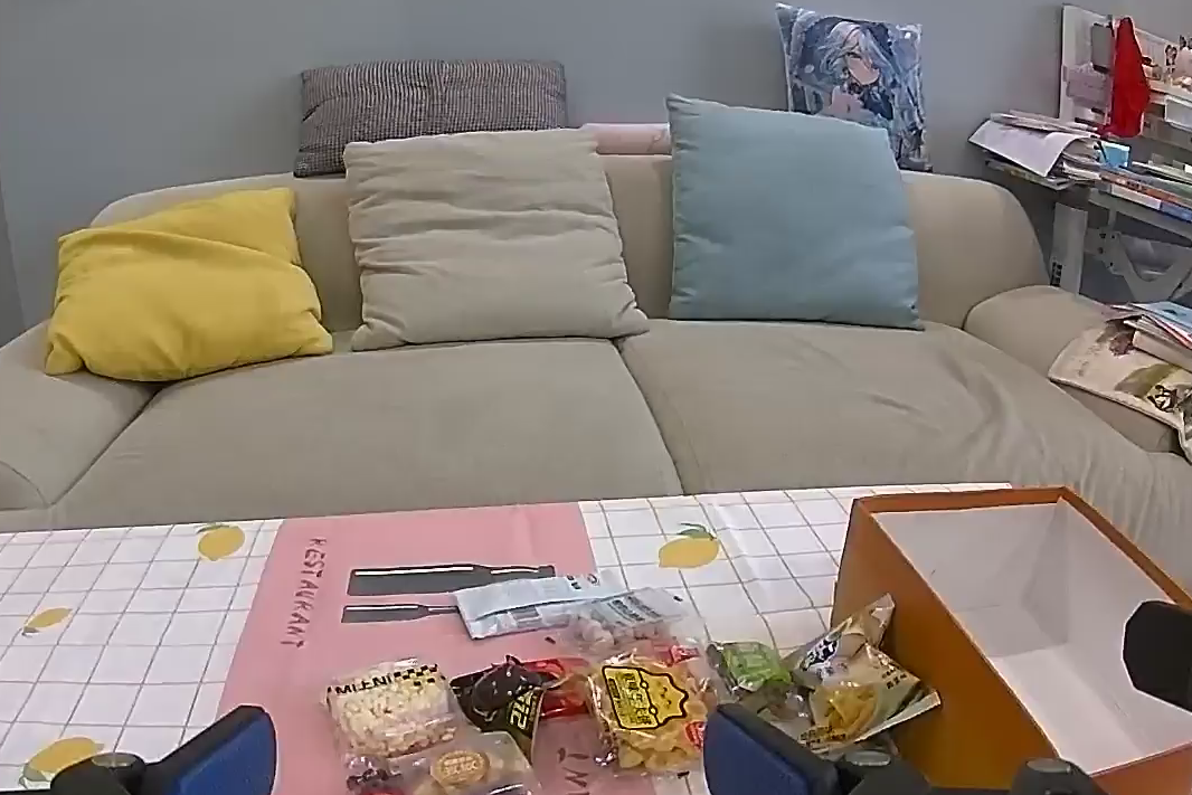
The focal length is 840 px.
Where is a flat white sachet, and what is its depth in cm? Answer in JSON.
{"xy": [560, 607], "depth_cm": 65.5}
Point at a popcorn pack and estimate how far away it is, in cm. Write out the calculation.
Pixel: (387, 710)
Edge pixels: (337, 730), (450, 688)
Size in the image = sqrt((450 - 337)**2 + (730 - 688)**2) = 121 px
Real size ~ 8.2 cm
Depth = focal length * real size / size in the image = 840 * 8.2 / 121 = 56.9 cm
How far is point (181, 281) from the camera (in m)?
1.201
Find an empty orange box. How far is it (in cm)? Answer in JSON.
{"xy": [949, 669], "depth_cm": 43.8}
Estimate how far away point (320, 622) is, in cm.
66.6
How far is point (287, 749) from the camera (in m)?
0.539
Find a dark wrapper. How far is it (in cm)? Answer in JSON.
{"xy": [510, 697], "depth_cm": 53.7}
